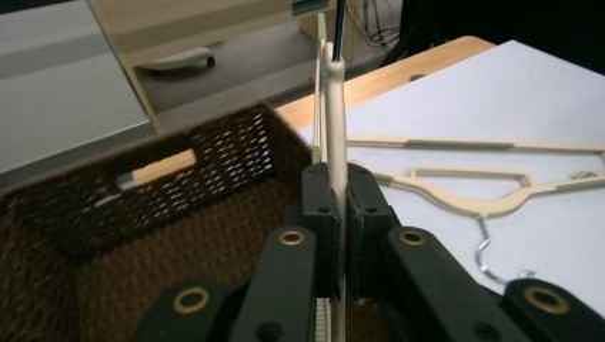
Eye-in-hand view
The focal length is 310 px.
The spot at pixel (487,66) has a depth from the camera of 600 mm.
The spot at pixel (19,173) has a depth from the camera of 1241 mm.
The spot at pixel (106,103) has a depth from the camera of 1257 mm.
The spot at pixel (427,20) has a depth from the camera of 1468 mm.
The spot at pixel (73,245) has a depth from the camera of 326 mm.
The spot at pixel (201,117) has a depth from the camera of 1525 mm.
